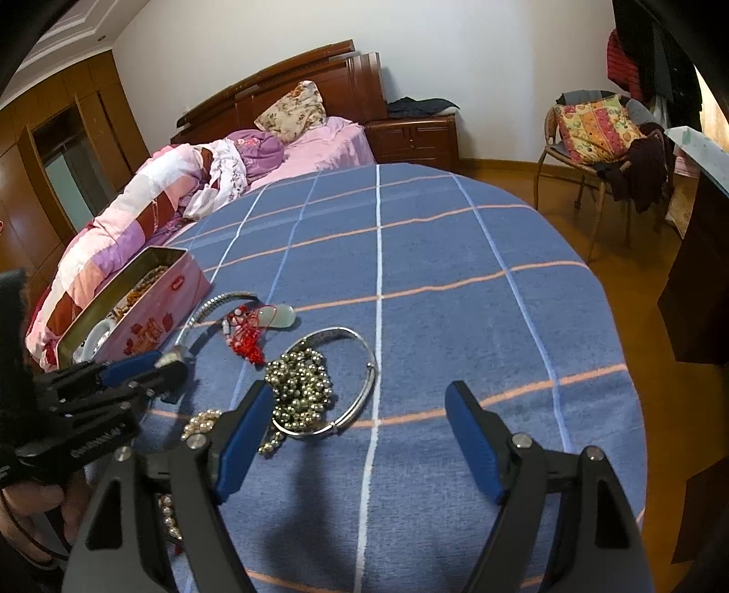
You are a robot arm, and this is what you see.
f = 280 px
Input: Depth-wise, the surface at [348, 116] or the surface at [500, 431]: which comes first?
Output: The surface at [500, 431]
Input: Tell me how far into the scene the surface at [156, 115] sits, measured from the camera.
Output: Around 1.777 m
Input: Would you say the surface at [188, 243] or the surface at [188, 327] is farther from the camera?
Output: The surface at [188, 243]
